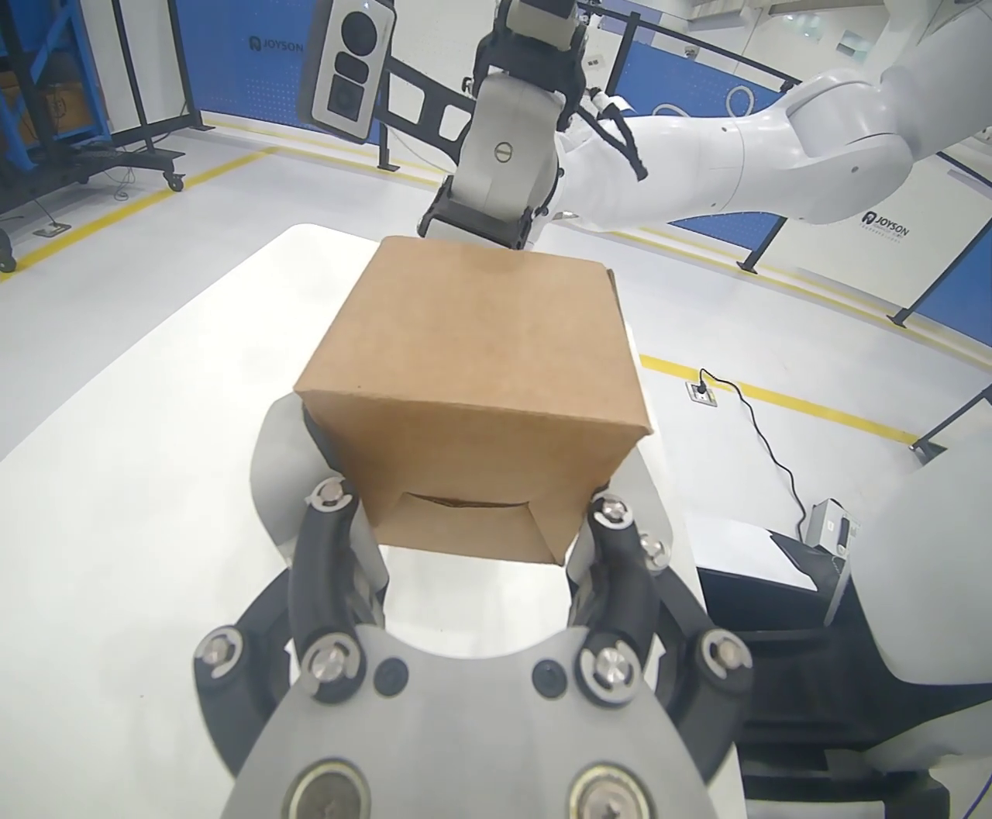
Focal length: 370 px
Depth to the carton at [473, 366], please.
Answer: I'd estimate 0.09 m.
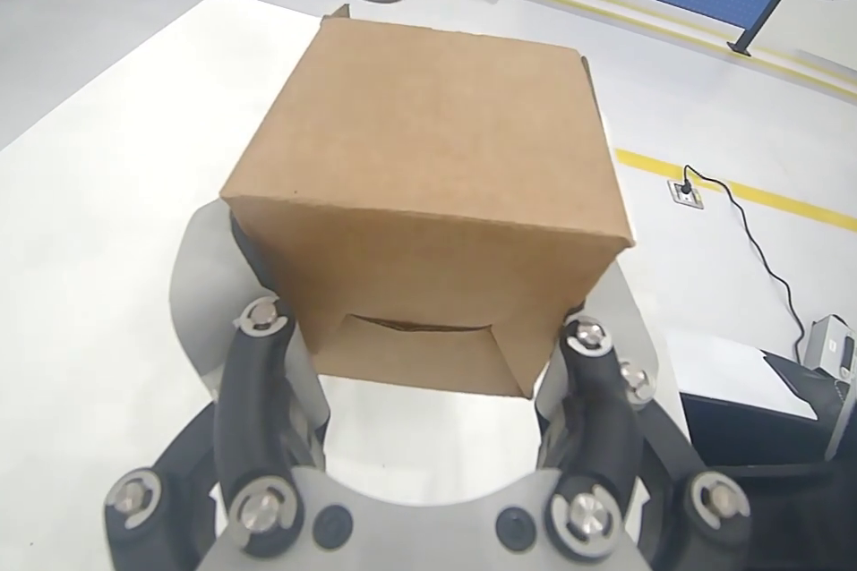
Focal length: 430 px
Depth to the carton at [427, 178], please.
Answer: I'd estimate 0.09 m.
